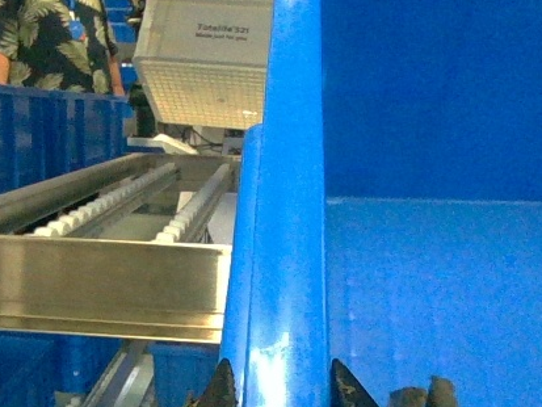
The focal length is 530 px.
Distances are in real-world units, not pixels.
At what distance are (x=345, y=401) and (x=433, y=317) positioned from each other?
0.20m

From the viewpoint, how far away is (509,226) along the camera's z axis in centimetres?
30.5

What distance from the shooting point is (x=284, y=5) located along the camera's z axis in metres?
0.17

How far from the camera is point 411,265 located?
28.7 cm

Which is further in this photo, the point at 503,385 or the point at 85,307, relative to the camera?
the point at 85,307

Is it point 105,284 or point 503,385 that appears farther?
point 105,284

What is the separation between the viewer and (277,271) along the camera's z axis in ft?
0.35

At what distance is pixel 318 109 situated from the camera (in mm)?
140

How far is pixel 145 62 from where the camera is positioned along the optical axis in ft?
4.29

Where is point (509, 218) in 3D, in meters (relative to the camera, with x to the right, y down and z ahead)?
(0.134, 0.009, 0.308)

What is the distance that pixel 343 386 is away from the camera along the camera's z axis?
0.08m

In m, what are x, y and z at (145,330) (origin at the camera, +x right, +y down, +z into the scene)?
(-0.127, 0.129, 0.523)

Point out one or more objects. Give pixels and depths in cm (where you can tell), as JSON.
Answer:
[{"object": "person", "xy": [45, 22], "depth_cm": 178.2}, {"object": "steel shelf rail", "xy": [12, 281]}, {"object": "white crate", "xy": [201, 58], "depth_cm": 121.7}]

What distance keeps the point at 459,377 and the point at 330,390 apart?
18.2cm

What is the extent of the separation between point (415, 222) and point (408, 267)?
0.099ft

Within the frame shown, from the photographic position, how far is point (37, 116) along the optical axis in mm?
954

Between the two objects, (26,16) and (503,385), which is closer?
(503,385)

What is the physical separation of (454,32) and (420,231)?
0.351 feet
